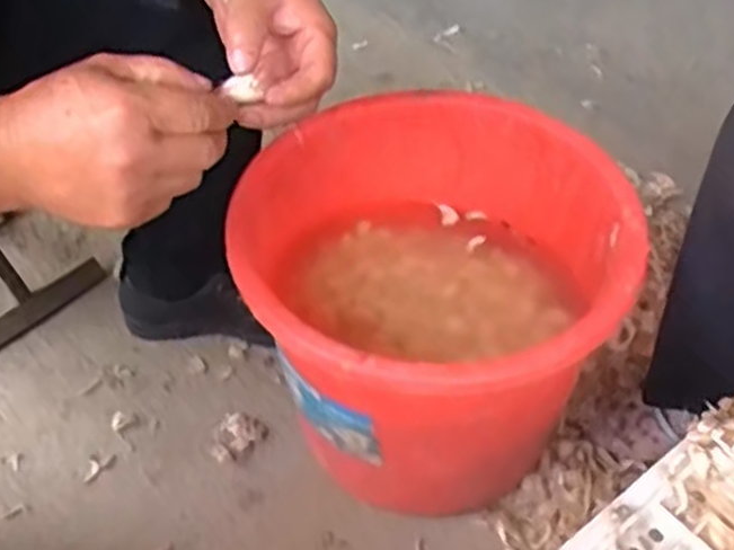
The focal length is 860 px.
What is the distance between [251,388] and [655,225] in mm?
545

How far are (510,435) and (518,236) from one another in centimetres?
22.6

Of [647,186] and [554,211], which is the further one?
[647,186]

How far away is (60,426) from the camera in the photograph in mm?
963

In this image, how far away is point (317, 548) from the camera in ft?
2.801

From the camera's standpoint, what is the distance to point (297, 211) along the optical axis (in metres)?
0.841

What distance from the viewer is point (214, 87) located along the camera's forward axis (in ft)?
1.769

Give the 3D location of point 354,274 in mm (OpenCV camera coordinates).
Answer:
(-12, -1, 862)

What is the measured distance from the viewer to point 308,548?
2.798ft

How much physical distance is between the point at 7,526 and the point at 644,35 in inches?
48.08

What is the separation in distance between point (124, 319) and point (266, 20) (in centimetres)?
58.1

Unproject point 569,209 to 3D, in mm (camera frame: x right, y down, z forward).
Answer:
(197, -64, 834)

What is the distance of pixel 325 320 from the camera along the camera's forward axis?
31.53 inches

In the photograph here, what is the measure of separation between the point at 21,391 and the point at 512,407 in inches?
23.19

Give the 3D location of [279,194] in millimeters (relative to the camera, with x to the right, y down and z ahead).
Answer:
(-83, -76, 820)

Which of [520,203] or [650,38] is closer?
[520,203]

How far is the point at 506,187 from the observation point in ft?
2.895

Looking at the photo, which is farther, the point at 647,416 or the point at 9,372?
the point at 9,372

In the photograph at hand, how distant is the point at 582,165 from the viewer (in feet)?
2.646

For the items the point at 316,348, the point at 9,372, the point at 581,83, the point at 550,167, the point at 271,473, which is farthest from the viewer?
the point at 581,83

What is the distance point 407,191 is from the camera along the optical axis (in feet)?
3.017

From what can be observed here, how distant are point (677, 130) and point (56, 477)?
0.974 metres

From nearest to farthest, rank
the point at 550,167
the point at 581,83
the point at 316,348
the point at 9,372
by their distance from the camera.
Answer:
1. the point at 316,348
2. the point at 550,167
3. the point at 9,372
4. the point at 581,83
